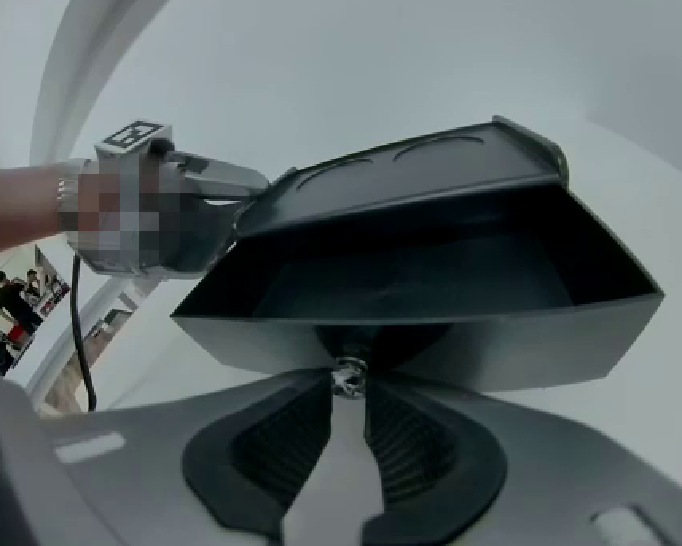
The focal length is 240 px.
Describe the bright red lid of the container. The lid is dark grey or black, not red.
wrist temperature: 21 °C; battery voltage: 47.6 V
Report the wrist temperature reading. 21 °C
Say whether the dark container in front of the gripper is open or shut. open
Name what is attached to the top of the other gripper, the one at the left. a block with a black-and-white square marker
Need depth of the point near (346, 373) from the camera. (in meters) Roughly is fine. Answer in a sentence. Judging by eye, the point near (346, 373) is 0.11 metres from the camera.
